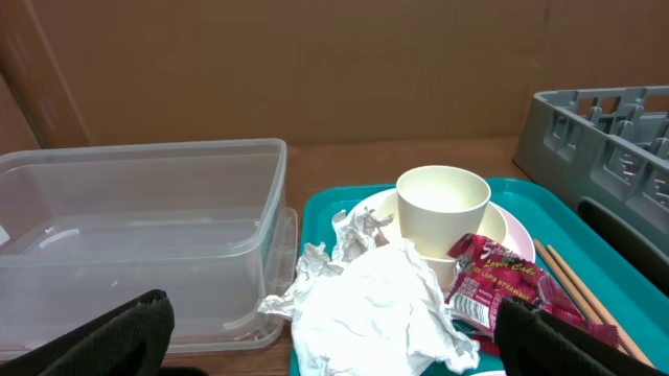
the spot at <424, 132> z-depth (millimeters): 616
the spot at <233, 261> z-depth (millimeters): 227
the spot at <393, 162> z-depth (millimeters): 538
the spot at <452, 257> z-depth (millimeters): 269
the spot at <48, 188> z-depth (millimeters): 388
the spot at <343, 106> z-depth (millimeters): 589
